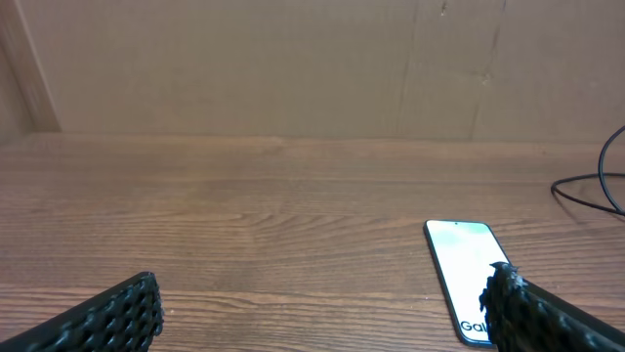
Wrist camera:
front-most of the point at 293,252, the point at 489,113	The point at 293,252
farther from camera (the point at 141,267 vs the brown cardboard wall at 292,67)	The brown cardboard wall at 292,67
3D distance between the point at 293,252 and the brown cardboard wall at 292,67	14 in
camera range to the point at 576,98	23 in
